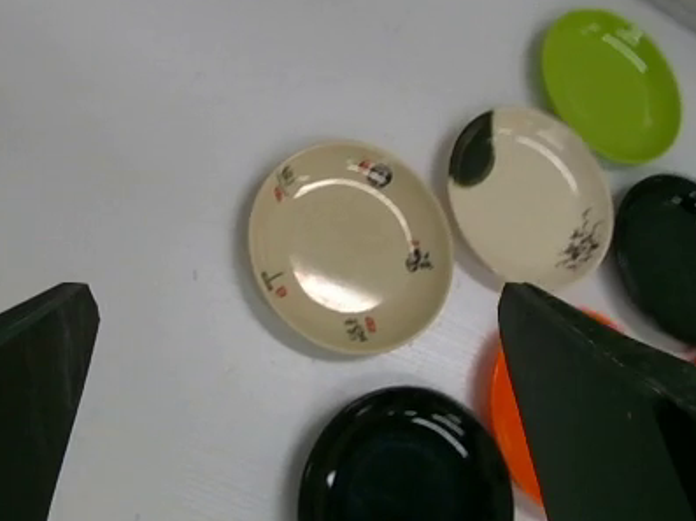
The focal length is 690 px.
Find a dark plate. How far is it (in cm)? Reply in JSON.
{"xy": [679, 246], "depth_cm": 58.1}
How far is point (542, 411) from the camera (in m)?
0.125
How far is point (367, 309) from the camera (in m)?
0.471
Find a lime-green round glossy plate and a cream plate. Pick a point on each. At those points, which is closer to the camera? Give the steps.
Lime-green round glossy plate: at (609, 79), depth ≈ 61.2 cm
Cream plate: at (528, 186), depth ≈ 55.1 cm
Compare the depths: 55.1 < 61.2
Closer to the camera: cream plate
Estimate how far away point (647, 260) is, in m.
0.564
